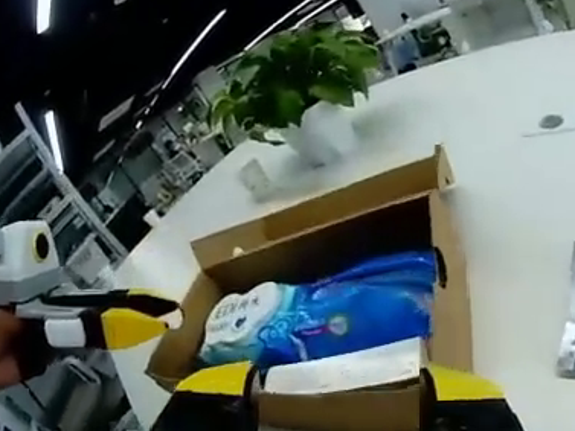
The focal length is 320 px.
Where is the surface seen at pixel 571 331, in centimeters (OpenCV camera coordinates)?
(18.7, 8.0, 14.4)

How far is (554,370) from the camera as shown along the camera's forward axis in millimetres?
136

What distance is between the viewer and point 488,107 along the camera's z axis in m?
0.46

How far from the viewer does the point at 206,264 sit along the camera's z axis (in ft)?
1.33

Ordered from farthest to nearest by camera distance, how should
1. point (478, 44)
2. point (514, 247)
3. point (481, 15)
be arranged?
point (478, 44) → point (481, 15) → point (514, 247)

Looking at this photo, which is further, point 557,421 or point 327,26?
point 327,26

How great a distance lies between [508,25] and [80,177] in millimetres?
6258

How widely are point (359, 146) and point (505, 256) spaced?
0.47 m

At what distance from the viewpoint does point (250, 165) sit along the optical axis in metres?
0.76

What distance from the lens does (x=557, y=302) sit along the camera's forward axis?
169mm

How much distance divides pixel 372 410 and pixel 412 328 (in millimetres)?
72

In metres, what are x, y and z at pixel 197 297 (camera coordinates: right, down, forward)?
(-0.109, 0.097, 0.368)

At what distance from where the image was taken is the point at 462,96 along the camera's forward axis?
558mm

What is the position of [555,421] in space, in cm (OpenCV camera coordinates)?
(15.3, 12.5, 11.1)

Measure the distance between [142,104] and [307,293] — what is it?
6222 mm

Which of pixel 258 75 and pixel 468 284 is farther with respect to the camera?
pixel 258 75

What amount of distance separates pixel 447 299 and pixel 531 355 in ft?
0.28

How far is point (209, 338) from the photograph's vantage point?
31.6 cm

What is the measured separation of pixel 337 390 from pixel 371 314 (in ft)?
0.21

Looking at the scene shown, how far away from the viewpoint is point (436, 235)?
0.19 meters

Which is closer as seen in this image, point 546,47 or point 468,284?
point 468,284

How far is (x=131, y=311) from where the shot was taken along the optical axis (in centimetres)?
21.3

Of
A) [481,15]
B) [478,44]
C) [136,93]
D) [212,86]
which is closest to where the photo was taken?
[481,15]
